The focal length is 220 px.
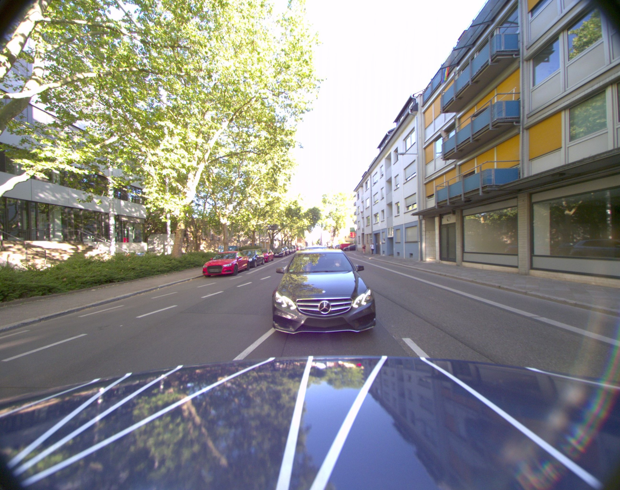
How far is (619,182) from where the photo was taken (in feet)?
20.4

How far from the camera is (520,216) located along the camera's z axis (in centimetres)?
913

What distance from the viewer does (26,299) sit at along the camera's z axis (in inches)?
266

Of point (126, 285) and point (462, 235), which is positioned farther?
point (462, 235)

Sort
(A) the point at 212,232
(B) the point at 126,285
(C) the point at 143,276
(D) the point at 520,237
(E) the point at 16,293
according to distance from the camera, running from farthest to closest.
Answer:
(A) the point at 212,232 > (C) the point at 143,276 > (B) the point at 126,285 > (D) the point at 520,237 > (E) the point at 16,293

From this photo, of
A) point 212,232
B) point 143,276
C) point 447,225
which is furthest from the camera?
point 212,232

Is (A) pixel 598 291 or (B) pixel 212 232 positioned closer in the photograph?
(A) pixel 598 291

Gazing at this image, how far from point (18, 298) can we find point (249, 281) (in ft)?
23.4

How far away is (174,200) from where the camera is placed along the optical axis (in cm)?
1331

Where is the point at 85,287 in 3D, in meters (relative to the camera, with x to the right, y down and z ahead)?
(-8.61, 1.51, 8.29)

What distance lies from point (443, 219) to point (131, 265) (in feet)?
62.0

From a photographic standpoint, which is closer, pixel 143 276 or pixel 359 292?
pixel 359 292

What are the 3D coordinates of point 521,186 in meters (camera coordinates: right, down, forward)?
(7.79, -2.25, 8.08)

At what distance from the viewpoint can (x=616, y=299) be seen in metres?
5.72

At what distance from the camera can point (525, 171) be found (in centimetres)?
883

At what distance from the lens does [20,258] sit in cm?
1160

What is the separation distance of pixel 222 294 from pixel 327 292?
5.69m

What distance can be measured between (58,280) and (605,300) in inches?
677

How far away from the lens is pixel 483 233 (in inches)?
503

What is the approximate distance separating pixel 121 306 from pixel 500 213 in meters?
15.9

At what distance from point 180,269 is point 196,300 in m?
8.20

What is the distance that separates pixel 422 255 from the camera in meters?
17.5

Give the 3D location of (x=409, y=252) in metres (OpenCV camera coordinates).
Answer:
(9.00, 0.44, 19.93)
